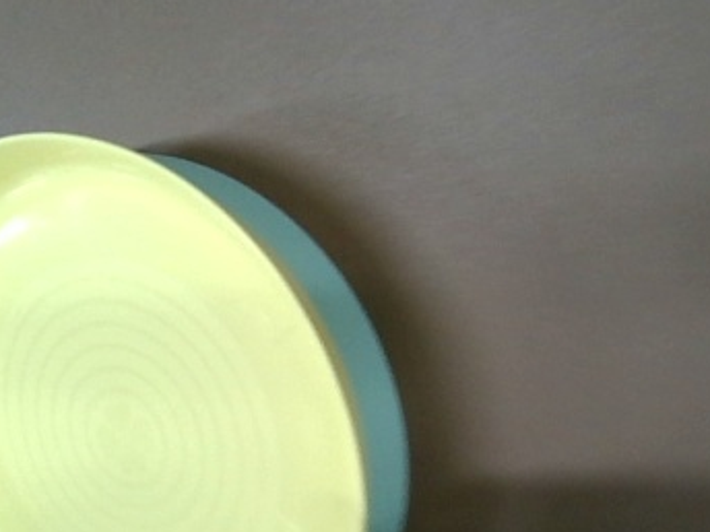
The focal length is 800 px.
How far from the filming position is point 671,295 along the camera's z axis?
0.194 metres

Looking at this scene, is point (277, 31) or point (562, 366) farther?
point (277, 31)

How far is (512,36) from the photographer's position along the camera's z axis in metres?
0.204

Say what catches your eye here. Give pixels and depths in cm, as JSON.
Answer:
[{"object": "yellow plate", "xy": [110, 431], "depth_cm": 25.9}, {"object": "green plate", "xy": [376, 392], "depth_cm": 22.1}]

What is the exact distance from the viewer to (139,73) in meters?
0.256

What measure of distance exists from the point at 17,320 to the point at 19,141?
0.069 m

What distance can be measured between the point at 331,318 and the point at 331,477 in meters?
0.045

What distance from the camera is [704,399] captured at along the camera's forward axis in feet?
0.633

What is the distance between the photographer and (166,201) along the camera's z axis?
9.21 inches

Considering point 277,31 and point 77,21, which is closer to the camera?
point 277,31

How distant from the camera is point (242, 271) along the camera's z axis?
0.743 ft

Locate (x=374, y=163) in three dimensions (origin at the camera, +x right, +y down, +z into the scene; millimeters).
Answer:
(6, -28, 224)

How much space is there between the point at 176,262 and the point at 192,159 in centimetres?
3.5

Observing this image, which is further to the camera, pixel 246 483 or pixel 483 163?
pixel 246 483

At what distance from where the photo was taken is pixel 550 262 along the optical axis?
20.6 centimetres

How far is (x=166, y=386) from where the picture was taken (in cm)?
24.6

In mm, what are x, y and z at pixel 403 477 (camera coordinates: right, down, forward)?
(14, 61, 224)

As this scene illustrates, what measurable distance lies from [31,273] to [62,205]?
0.028 m
